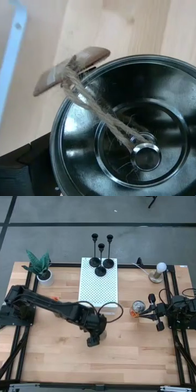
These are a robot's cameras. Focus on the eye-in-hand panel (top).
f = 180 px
[request] What's the left-right separation from the fingertips to the short silver tin at (145, 125)?
[reply] Close to 0.3 centimeters to the right.
[request] On the wrist camera, does the arm need to shift up or down to be pointed dead at the short silver tin at (145, 125)?
[reply] Up, toward the short silver tin at (145, 125).
